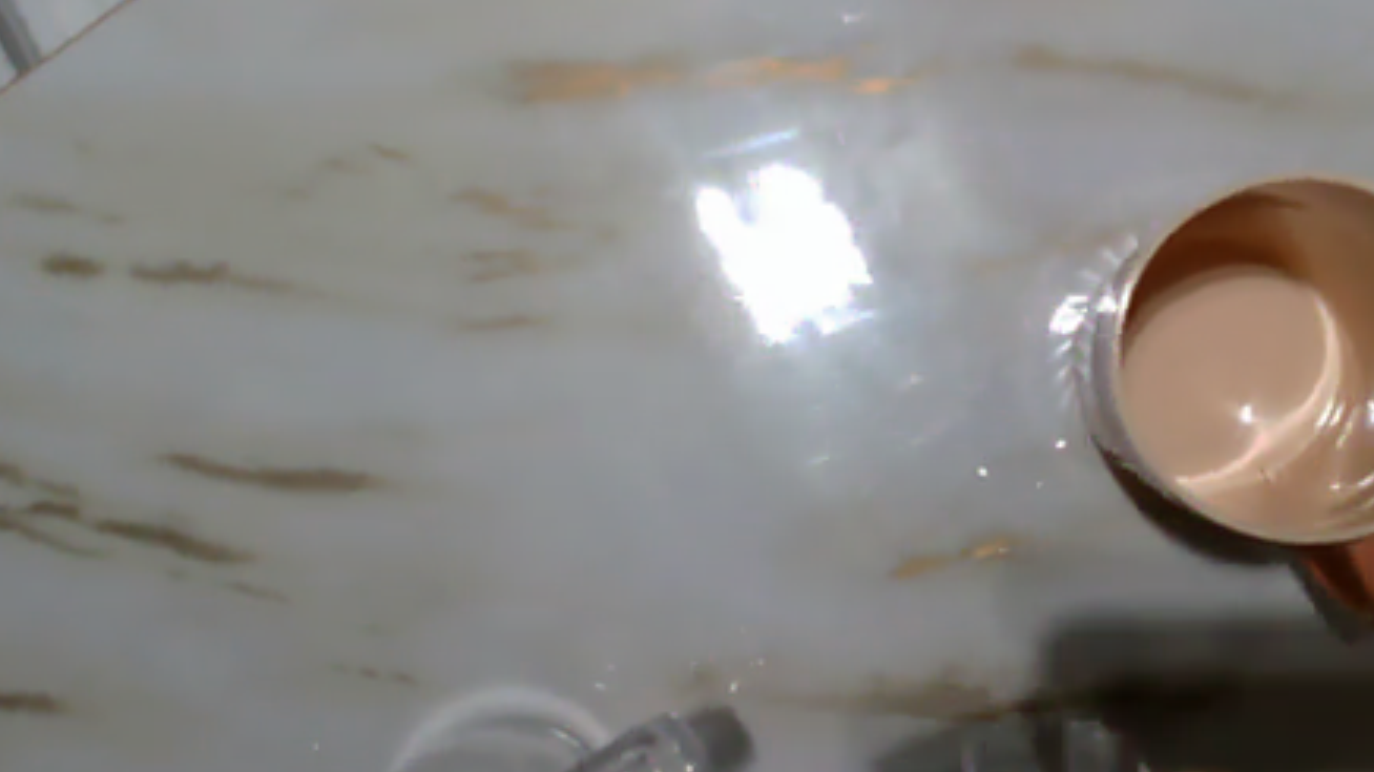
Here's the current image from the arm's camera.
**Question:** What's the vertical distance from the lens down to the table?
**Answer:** The camera is at 42.9 centimeters.

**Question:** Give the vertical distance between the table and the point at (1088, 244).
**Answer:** It's 0.0 centimeters up.

